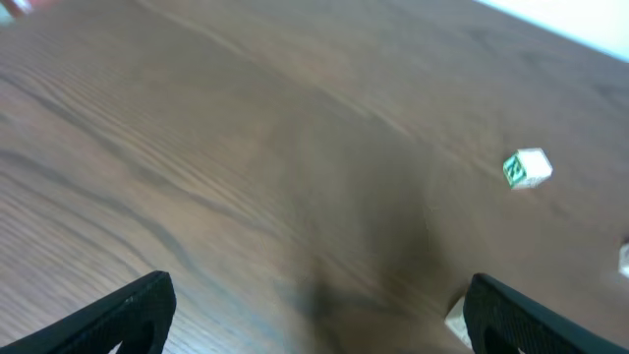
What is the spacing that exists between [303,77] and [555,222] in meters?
0.329

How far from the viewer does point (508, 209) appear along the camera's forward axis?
1.112 feet

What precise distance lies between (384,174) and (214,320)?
21.4 cm

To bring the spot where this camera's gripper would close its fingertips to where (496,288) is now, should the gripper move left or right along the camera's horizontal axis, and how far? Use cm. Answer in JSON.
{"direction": "right", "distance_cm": 4.7}

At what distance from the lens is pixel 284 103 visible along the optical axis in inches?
14.78

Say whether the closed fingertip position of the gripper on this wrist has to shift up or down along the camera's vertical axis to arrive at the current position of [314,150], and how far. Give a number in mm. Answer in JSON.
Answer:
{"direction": "up", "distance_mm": 62}

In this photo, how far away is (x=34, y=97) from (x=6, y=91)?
0.099 ft

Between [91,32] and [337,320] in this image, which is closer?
[337,320]

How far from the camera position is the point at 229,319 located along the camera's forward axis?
25.9 cm

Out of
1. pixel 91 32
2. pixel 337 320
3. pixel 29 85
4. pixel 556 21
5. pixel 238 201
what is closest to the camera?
pixel 337 320

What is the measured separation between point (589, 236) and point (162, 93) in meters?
0.491

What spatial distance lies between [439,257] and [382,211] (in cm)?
6.8

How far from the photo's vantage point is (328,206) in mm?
318

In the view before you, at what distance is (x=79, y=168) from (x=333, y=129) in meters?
0.262

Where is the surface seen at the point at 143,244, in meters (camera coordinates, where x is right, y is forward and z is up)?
(-0.153, 0.280, -0.059)

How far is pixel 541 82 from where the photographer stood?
446 mm

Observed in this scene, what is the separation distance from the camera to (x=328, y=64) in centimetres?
41.6

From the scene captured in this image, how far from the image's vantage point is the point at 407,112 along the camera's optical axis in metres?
0.390

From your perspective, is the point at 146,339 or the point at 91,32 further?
the point at 91,32

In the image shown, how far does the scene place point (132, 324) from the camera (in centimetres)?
7.6

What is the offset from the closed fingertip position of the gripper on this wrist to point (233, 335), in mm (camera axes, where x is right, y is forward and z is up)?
(-66, 159, -93)

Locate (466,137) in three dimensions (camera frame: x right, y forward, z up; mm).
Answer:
(179, 381, 48)

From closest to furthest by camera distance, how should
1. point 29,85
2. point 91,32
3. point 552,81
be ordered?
1. point 29,85
2. point 91,32
3. point 552,81

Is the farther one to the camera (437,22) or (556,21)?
(556,21)

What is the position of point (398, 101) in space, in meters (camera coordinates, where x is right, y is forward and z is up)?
(0.102, 0.397, 0.094)

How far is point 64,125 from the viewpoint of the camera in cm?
33.0

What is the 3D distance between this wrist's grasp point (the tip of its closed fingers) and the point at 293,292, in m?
0.192
